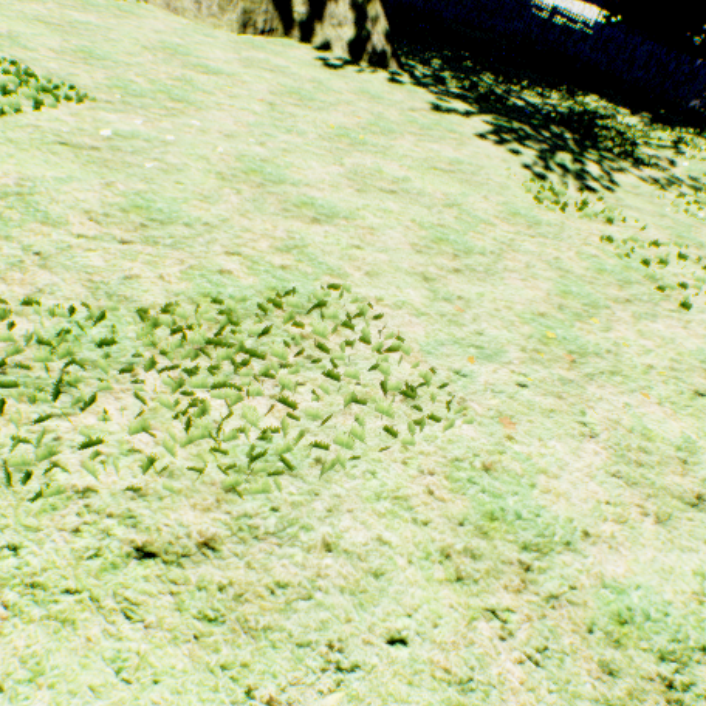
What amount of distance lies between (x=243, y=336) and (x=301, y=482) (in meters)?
1.11

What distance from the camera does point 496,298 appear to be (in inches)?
165

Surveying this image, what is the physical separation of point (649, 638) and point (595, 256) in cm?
423

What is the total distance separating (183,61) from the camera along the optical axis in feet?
23.8

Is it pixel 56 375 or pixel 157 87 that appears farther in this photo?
pixel 157 87

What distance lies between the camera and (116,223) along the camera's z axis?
375 cm

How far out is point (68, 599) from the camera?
1772 mm

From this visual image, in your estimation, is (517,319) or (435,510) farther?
(517,319)

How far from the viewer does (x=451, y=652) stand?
6.25 ft

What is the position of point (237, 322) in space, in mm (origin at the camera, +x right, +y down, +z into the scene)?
(-708, -176, 3099)

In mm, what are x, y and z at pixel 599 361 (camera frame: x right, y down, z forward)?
(1927, 76, 3813)

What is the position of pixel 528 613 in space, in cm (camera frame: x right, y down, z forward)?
(78, 116, 210)

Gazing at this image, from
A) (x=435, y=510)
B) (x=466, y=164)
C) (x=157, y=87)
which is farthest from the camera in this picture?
(x=466, y=164)

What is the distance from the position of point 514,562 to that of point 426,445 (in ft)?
2.48

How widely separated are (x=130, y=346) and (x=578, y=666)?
2711 mm

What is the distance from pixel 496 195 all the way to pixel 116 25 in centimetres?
626

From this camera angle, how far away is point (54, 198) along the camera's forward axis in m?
3.81

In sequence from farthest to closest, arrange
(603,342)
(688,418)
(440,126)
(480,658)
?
(440,126)
(603,342)
(688,418)
(480,658)

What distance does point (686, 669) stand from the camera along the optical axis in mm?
2055

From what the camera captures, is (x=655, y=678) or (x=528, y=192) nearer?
(x=655, y=678)

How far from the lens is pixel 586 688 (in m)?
1.91

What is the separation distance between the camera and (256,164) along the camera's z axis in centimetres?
514

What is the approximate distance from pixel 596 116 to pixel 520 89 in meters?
2.20
